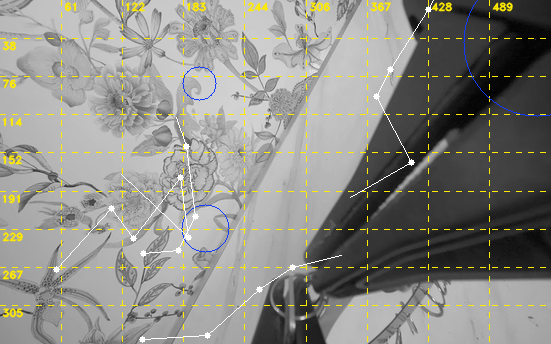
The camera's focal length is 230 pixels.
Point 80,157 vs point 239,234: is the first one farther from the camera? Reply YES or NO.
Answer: NO
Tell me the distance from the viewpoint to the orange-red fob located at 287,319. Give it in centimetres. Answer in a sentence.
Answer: I'd say 7.3 cm.
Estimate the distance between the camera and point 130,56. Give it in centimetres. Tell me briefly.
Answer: Depth: 43.4 cm.
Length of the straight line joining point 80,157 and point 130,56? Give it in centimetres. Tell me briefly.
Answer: About 19.6 cm.
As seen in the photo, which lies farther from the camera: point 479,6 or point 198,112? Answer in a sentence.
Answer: I'd go with point 198,112.
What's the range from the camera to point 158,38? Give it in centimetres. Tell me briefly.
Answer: About 45.3 cm.
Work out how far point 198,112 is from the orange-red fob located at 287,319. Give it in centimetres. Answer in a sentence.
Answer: I get 52.8 cm.
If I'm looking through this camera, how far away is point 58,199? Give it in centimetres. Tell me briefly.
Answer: Approximately 42.7 cm.
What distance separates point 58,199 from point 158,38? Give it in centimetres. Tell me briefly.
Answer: Approximately 33.0 cm.
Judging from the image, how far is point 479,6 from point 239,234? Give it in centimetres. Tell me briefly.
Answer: 58.8 cm or so.
